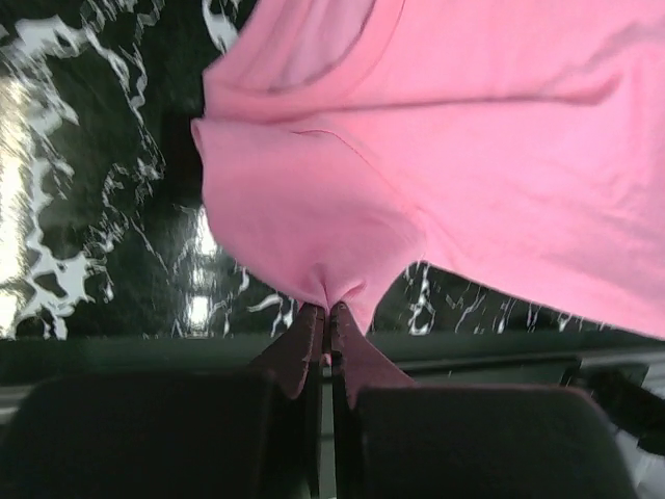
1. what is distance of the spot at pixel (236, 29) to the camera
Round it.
around 21 centimetres
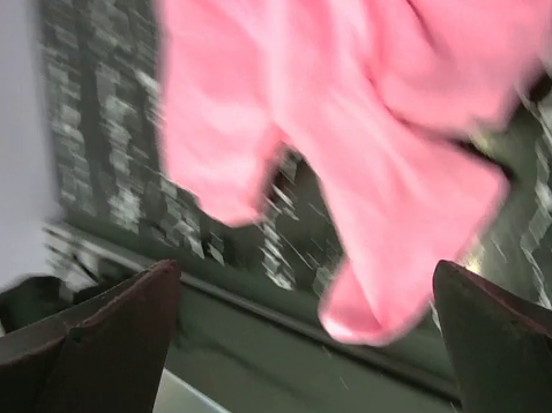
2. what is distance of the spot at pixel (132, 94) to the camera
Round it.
around 53 centimetres
